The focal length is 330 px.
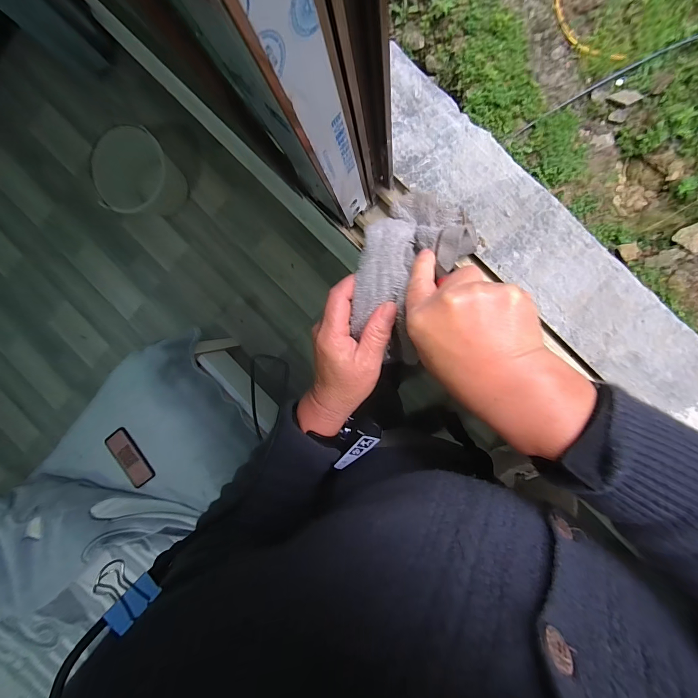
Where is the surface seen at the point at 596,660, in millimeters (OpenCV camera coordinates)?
(121, 152, 160)

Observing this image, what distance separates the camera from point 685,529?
17.2 centimetres

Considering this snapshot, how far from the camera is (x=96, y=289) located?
152.3 centimetres

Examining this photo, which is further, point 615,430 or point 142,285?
point 142,285

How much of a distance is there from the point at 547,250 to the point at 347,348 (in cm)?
21.8

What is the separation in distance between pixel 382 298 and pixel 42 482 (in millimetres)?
1139

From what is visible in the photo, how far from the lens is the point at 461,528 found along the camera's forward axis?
0.684 ft

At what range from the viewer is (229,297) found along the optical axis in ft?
4.47

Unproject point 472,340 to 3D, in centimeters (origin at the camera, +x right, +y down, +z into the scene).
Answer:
(8.0, -0.5, 21.3)

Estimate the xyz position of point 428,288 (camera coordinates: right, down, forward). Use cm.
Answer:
(6.1, -4.7, 25.2)

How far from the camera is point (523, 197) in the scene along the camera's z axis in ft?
1.04

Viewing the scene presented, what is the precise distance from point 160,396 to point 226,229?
763 mm

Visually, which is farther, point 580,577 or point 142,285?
point 142,285

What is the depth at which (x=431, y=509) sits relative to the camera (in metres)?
0.22

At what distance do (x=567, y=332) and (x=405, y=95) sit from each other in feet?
0.92

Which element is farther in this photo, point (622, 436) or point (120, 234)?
point (120, 234)

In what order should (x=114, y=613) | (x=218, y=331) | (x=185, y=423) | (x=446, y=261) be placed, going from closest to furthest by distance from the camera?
(x=114, y=613)
(x=446, y=261)
(x=185, y=423)
(x=218, y=331)

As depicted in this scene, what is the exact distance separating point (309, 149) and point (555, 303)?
0.902 feet

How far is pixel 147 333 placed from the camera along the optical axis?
1427 millimetres

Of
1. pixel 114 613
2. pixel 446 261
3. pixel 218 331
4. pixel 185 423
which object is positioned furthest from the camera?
pixel 218 331

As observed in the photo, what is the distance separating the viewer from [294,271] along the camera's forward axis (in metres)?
1.27

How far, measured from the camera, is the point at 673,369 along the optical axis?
1.020 feet

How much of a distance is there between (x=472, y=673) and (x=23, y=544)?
113.7 cm
